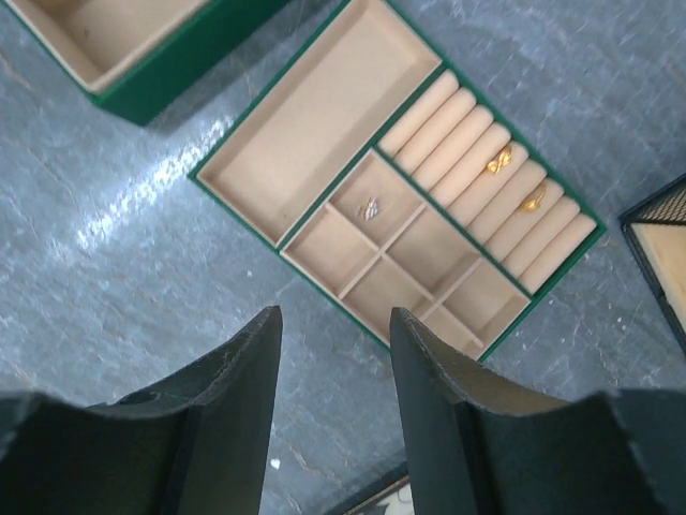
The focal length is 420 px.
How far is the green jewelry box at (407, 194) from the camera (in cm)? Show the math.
Actual size ≈ 21.2 cm
Opposite edges: (275, 77), (533, 307)
Apparent size = sqrt((533 - 275)^2 + (307 - 77)^2) = 346 px
Depth = focal length * actual size / apparent size = 420 * 21.2 / 346 = 25.7 cm
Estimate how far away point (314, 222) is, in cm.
26.7
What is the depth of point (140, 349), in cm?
27.5
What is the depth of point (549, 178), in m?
0.265
